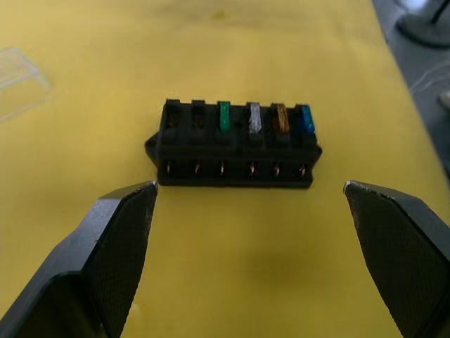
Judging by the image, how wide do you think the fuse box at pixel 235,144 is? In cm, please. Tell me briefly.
About 4.9 centimeters, judging by the image.

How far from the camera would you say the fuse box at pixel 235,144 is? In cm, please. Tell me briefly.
Close to 15.8 centimeters.

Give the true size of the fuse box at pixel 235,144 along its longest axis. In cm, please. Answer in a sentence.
That's around 10.5 centimeters.

